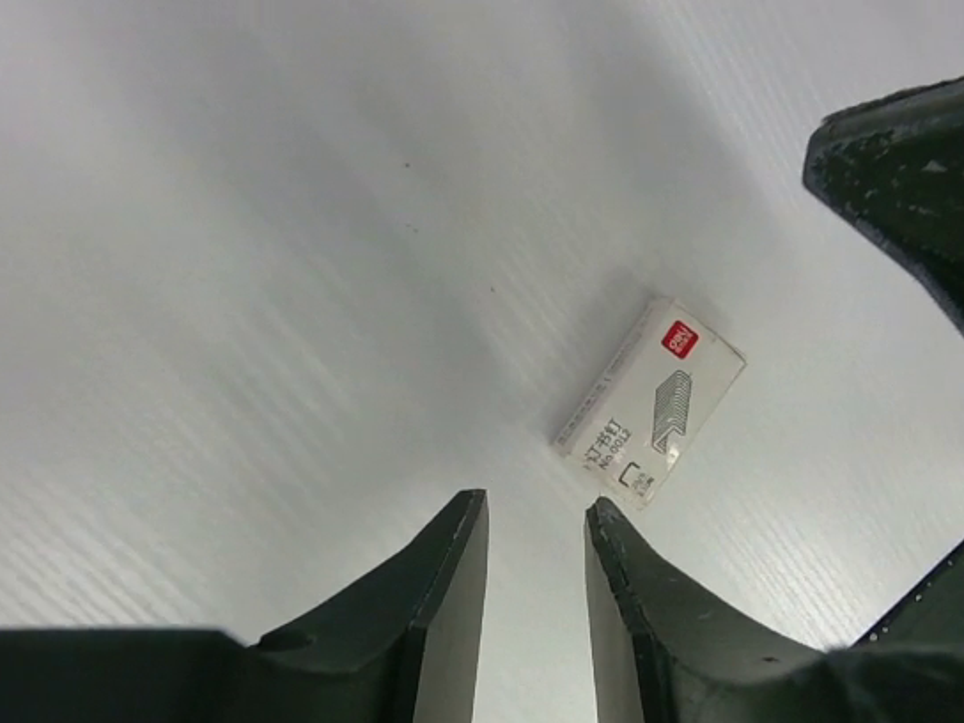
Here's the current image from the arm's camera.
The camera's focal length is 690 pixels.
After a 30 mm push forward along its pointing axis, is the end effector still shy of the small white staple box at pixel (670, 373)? yes
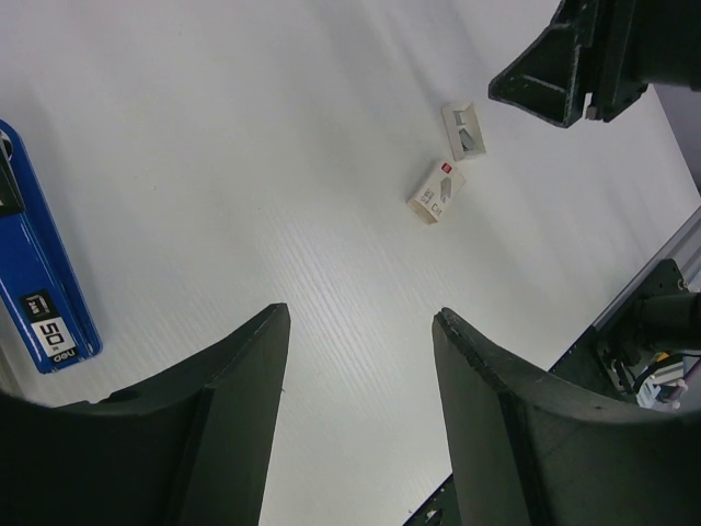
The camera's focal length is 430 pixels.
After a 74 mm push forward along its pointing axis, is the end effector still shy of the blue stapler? no
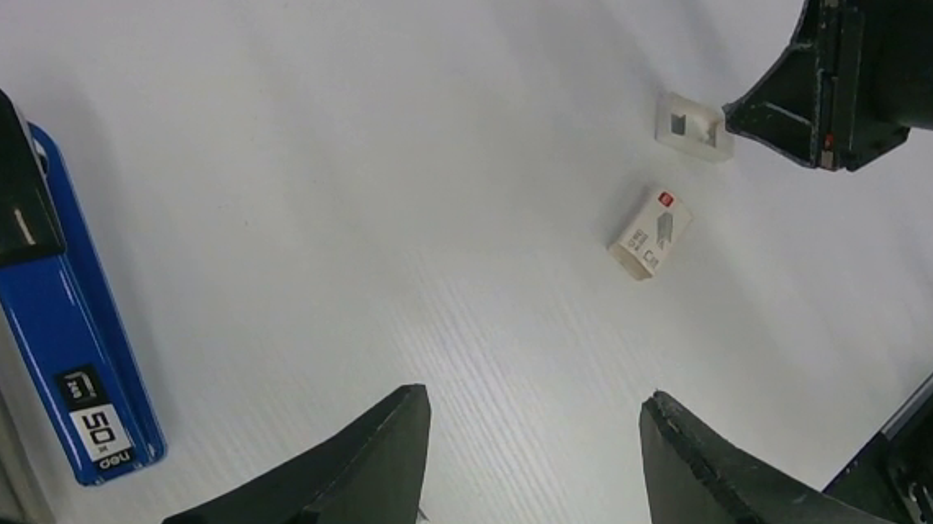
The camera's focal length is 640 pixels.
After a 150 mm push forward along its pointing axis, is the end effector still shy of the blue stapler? no
